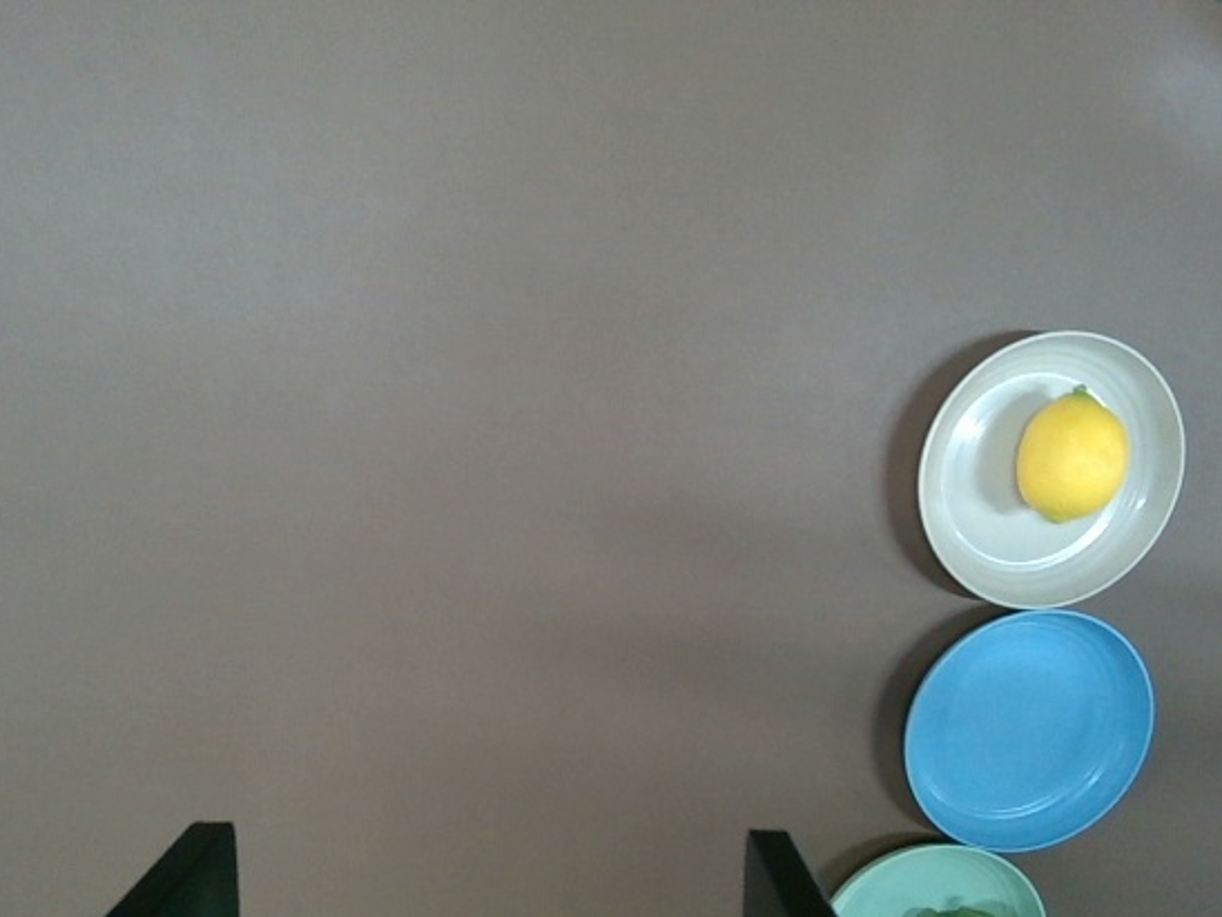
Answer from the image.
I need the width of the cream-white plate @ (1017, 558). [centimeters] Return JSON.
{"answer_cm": 19.6}
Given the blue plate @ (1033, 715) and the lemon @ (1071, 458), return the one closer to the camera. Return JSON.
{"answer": "lemon"}
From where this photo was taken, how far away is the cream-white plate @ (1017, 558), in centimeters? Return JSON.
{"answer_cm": 63.4}
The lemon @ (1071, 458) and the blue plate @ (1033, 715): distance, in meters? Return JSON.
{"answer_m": 0.216}
